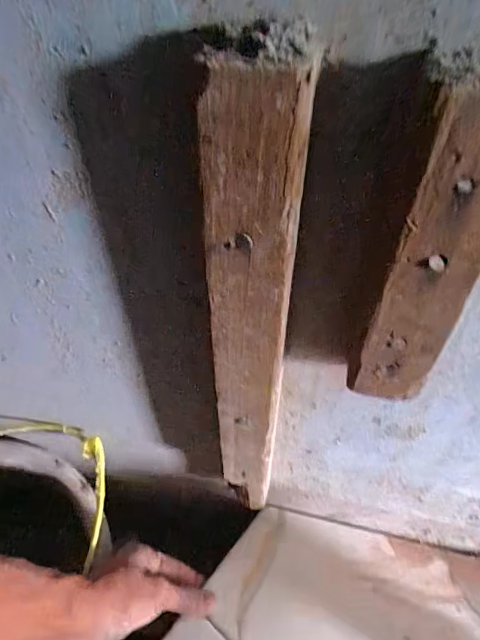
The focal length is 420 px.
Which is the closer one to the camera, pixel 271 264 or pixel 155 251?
pixel 271 264

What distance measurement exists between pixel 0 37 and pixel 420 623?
47.7 cm

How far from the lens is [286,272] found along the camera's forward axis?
0.175 metres

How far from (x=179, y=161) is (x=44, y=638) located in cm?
31.9

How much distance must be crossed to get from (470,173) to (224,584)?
1.261 ft

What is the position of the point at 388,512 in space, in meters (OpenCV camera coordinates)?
(0.132, 0.171, 0.373)

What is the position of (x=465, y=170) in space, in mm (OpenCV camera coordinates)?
(69, -46, 129)

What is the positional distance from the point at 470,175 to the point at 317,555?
372 millimetres

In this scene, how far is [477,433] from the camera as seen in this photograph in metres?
0.261

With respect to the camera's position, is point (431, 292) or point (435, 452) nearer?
point (431, 292)

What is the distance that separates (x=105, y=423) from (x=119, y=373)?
0.310ft

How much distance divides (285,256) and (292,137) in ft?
0.151

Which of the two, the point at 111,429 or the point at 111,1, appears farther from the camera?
the point at 111,429

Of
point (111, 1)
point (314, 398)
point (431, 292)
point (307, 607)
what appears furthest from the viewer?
point (307, 607)

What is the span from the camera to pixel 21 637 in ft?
0.899

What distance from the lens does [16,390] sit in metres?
0.373

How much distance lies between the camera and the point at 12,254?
0.241 meters

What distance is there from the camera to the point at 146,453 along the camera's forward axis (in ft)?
1.335

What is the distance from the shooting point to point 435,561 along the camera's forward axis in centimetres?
38.5

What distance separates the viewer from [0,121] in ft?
0.594

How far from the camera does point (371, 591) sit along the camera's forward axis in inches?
14.64

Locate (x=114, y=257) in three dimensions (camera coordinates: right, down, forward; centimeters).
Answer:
(-6.8, -3.4, 22.9)

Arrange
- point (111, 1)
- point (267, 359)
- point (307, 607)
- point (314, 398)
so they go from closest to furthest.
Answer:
point (111, 1) < point (267, 359) < point (314, 398) < point (307, 607)
